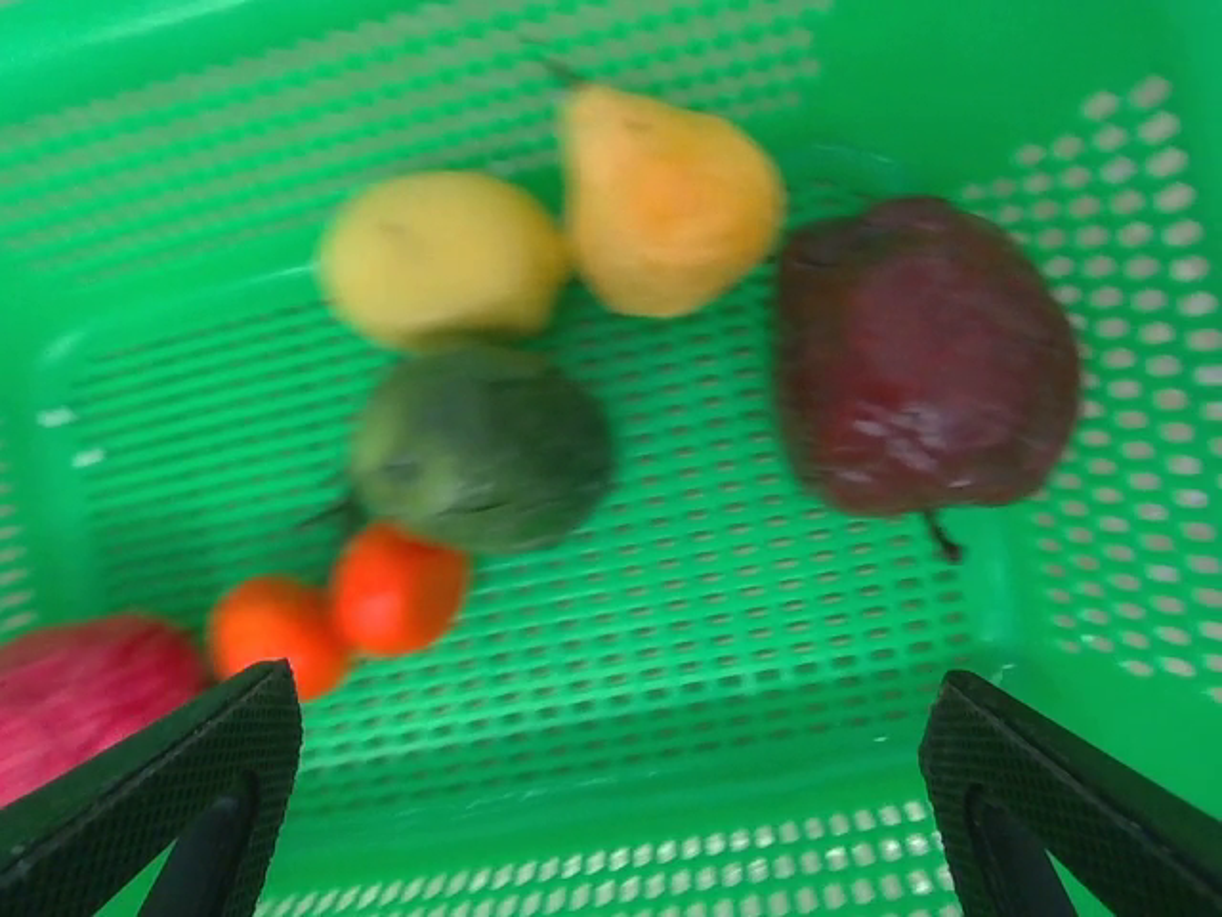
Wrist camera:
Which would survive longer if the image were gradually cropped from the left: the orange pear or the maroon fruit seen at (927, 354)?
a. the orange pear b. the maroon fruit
b
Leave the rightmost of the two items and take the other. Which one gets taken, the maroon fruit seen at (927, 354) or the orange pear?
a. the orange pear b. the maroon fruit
a
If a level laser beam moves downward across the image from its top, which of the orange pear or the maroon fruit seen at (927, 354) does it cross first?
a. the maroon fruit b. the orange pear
b
